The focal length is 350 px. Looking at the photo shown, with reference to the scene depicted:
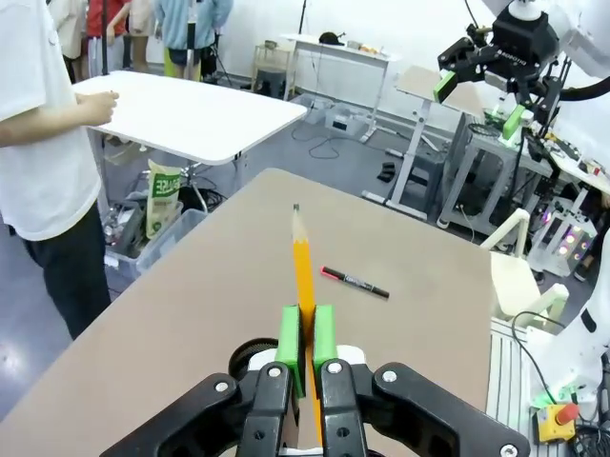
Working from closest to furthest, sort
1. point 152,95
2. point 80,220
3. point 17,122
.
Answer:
1. point 17,122
2. point 80,220
3. point 152,95

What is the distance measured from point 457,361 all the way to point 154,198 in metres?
1.62

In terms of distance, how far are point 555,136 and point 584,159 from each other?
1.046ft

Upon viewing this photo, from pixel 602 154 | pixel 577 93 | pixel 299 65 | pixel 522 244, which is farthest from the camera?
pixel 299 65

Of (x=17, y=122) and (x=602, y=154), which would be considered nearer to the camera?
(x=17, y=122)

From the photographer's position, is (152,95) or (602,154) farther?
(602,154)

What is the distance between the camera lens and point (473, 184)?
235.3 cm

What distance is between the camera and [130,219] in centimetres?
160.8

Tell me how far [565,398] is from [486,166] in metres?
2.23

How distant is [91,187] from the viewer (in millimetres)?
773

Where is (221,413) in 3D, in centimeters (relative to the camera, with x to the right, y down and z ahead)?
(-2.7, 5.5, 9.5)

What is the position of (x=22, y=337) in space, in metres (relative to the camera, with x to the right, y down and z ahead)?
(-1.399, 0.492, 1.227)

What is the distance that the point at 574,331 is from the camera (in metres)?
0.57

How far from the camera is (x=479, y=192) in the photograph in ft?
7.49

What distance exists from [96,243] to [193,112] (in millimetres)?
558

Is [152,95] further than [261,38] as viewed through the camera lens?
No

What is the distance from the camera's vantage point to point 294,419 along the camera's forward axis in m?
0.10

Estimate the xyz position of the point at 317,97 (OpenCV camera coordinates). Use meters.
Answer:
(0.116, -1.664, 3.903)

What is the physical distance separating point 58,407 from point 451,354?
23.78 inches

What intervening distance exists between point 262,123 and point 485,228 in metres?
1.83

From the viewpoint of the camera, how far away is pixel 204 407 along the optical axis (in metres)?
0.09

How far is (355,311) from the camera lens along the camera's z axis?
56.6 centimetres

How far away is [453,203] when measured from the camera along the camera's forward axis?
2.22 m
